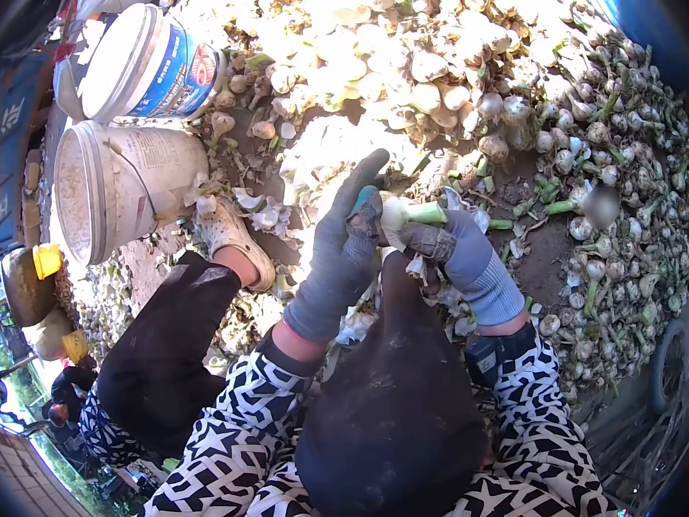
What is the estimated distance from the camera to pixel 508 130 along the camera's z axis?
39.6 cm

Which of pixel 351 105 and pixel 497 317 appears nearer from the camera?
pixel 497 317

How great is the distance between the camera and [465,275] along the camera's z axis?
0.229 metres

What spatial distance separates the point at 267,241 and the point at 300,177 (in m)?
0.181

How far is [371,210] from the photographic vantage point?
0.700 ft

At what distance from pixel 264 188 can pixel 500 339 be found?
1.823 ft

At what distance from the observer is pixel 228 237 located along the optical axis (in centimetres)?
55.8

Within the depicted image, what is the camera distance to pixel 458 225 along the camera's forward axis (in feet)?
0.769

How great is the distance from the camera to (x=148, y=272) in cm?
78.9

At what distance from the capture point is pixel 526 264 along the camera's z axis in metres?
0.493

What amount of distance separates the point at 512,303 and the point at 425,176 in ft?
1.086

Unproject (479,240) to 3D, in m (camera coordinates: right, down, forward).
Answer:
(0.130, -0.017, 0.231)

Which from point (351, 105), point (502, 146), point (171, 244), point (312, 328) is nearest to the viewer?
point (312, 328)

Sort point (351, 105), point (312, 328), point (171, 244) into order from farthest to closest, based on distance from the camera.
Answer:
point (171, 244) > point (351, 105) > point (312, 328)

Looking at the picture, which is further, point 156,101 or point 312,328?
point 156,101

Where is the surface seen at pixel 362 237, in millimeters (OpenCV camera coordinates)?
(15, -17, 218)

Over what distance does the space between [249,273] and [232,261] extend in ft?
0.157

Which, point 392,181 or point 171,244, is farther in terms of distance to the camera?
point 171,244

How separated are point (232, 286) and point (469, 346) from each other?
44.4cm

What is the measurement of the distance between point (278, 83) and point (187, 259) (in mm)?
398

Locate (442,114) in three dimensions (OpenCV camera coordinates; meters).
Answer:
(0.166, -0.241, 0.378)

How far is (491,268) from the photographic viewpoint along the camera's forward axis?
0.749ft

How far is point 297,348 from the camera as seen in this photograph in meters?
0.247
